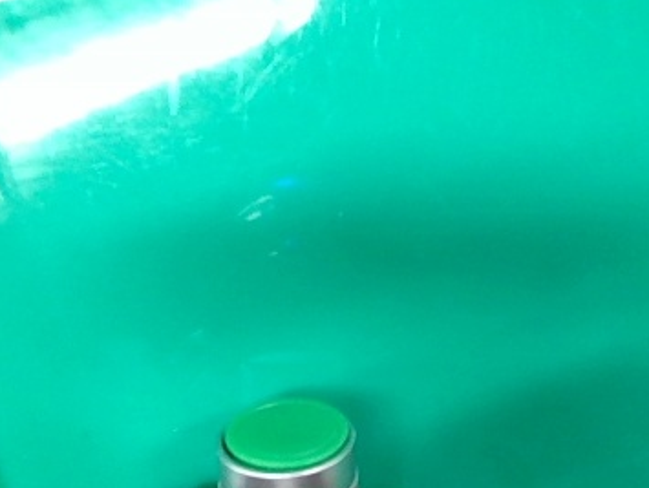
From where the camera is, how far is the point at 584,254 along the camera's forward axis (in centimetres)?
15.4

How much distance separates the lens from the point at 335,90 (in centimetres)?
14.9

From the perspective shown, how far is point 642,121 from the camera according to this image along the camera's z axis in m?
0.151

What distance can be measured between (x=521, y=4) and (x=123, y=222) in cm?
9.4

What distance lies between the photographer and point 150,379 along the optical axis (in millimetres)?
156

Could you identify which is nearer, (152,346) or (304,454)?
(304,454)

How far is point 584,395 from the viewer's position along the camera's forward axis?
0.158 meters

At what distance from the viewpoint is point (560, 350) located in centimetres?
15.6

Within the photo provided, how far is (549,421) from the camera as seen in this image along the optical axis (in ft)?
0.519

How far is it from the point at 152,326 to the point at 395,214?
0.190 ft

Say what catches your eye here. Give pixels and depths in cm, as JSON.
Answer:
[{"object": "green cap", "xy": [287, 434], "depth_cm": 13.8}]

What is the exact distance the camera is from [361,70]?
0.149m

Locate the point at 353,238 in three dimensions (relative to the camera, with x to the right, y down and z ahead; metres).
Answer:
(0.006, -0.001, 0.153)

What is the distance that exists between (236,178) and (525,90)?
63 mm

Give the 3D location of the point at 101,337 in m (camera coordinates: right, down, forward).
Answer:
(-0.049, 0.020, 0.154)

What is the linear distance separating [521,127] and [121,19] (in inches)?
3.34
